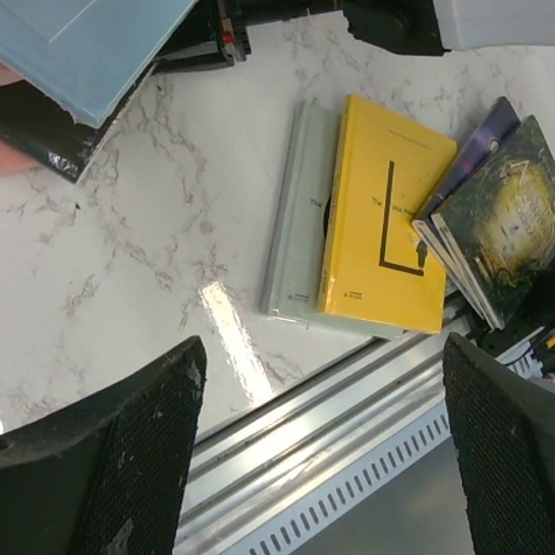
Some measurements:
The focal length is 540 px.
<question>How far does the pale blue book seen at (75, 19) sit from the gripper fingertips?</question>
<answer>That's about 205 mm.</answer>
